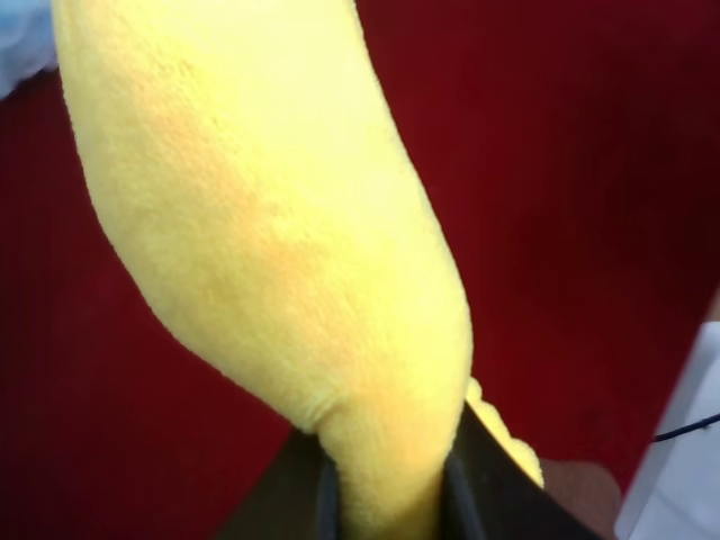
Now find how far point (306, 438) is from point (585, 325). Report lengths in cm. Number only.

29.9

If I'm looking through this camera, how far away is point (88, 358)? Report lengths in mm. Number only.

324

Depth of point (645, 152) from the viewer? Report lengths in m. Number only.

0.394

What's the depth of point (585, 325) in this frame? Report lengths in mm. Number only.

366

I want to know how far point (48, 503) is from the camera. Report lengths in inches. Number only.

12.1

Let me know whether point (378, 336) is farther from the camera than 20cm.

Nope

